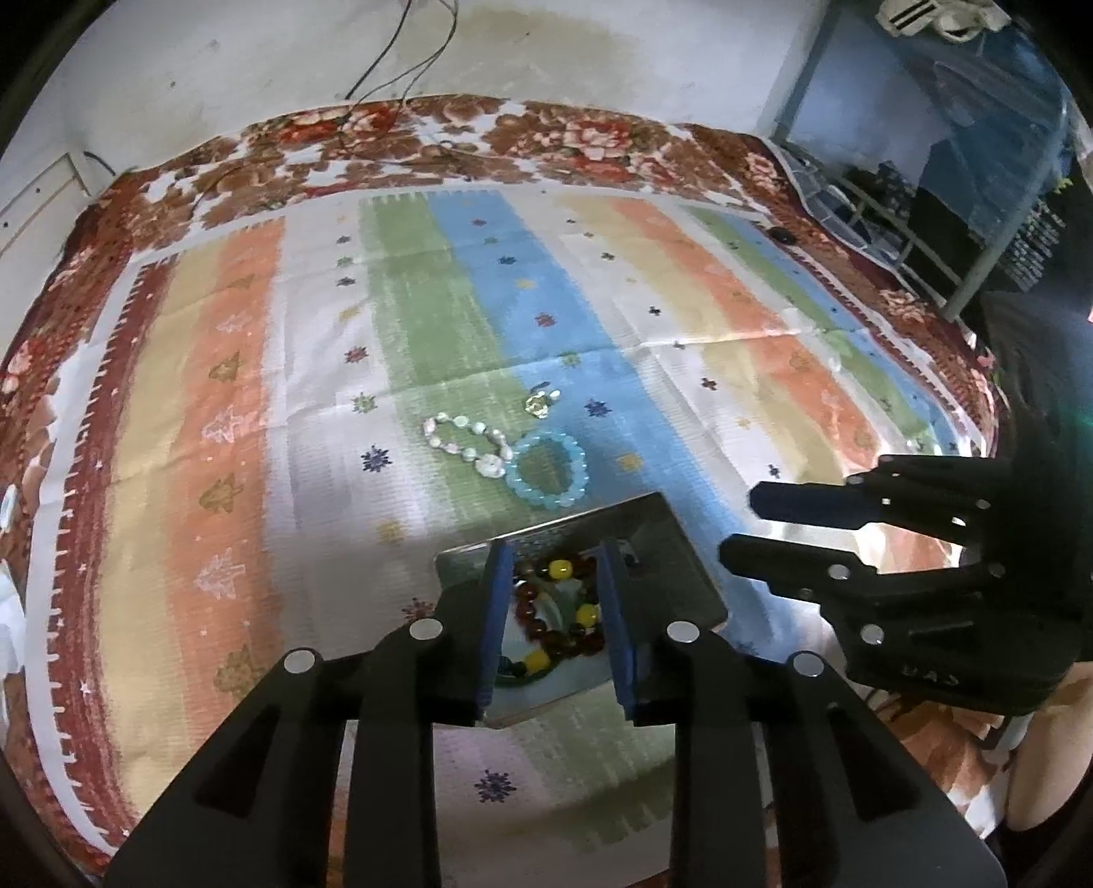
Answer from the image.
### Let's figure out how wide the jewelry @ 578,470 is. Reply in plain English.
I'd put it at 0.061 m.

